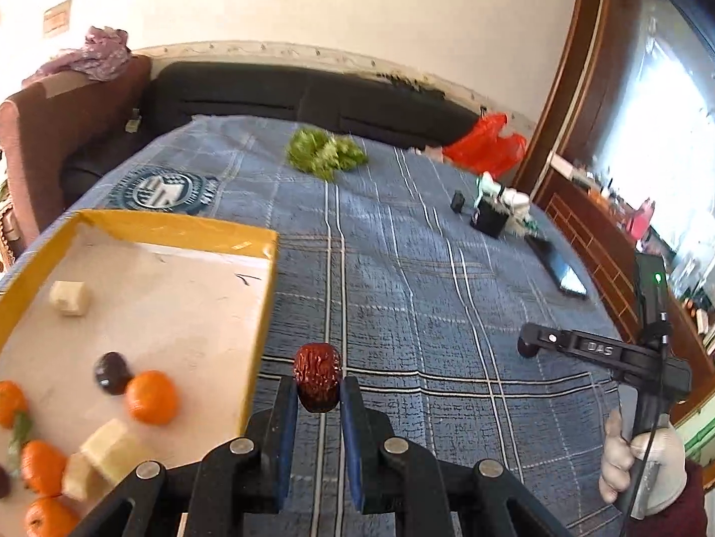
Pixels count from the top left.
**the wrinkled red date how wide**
Approximately 19mm.

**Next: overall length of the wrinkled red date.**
Approximately 30mm.

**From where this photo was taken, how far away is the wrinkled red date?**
Approximately 121mm.

